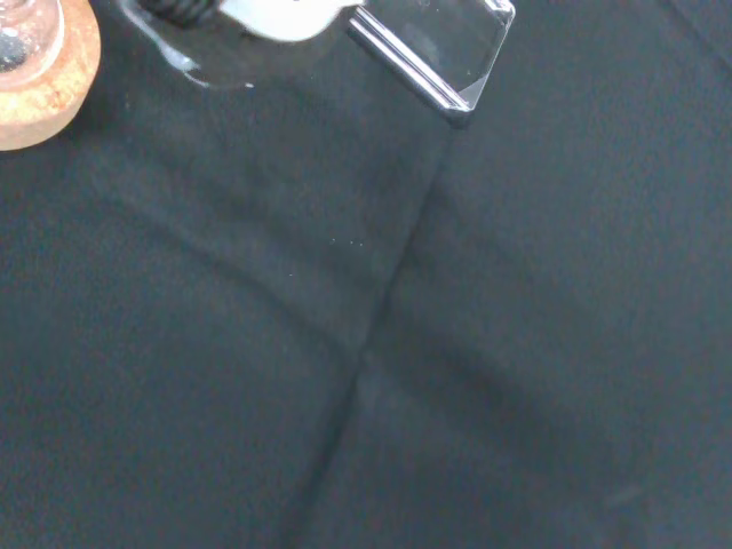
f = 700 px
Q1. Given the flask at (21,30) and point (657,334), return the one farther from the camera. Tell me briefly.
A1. Point (657,334) is further away.

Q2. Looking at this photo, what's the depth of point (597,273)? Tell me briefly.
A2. I'd say 465 mm.

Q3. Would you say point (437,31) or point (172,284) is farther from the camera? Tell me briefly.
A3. Probably point (437,31).

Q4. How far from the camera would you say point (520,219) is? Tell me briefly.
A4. Close to 435 mm.

